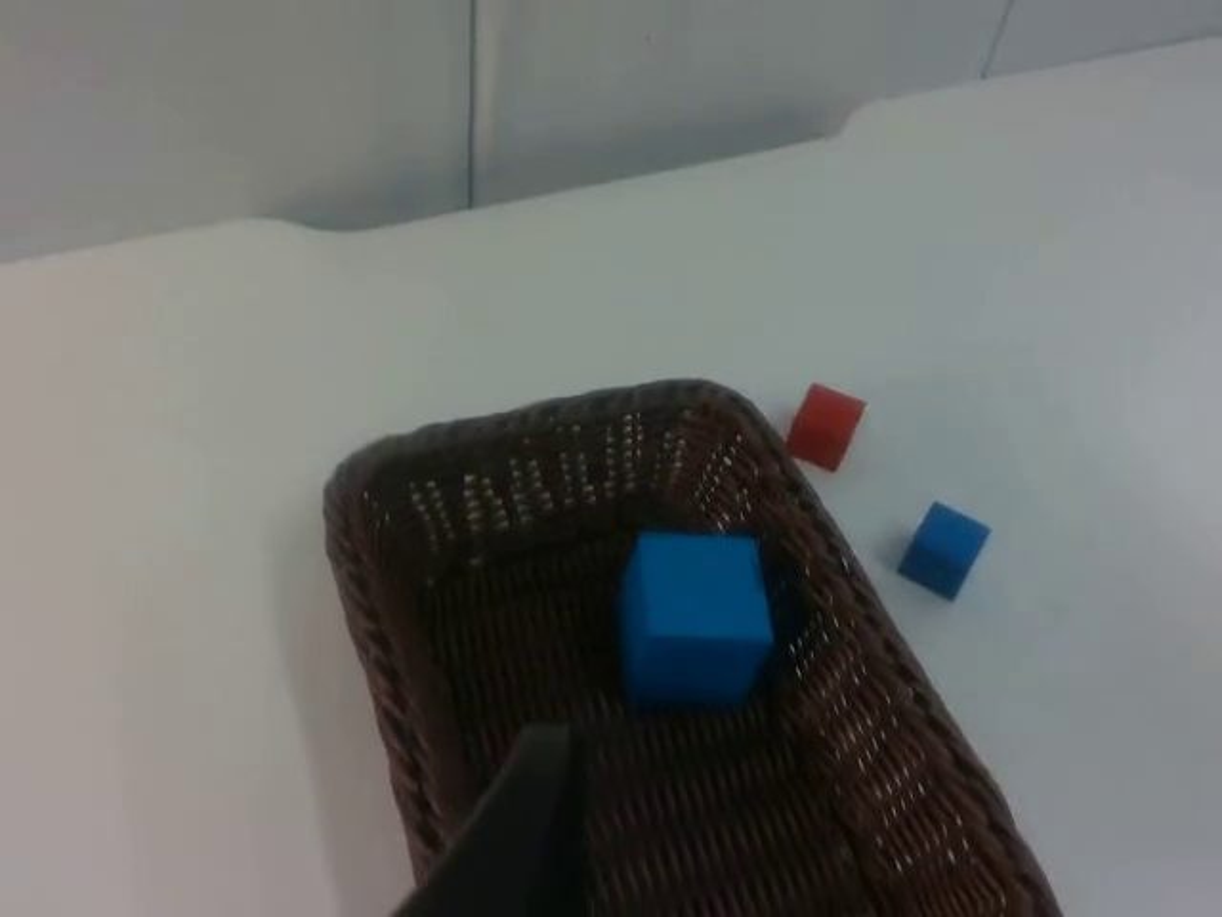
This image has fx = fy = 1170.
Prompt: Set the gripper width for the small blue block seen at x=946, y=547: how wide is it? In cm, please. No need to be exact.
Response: roughly 3 centimeters

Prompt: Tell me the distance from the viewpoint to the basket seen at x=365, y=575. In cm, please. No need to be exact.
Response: roughly 44 centimeters

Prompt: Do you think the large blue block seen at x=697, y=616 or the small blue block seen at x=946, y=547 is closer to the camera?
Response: the large blue block

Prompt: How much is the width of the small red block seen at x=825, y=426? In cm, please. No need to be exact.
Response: roughly 3 centimeters

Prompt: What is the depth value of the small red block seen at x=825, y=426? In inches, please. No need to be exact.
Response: roughly 23 inches

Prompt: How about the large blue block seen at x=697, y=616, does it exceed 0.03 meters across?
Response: yes

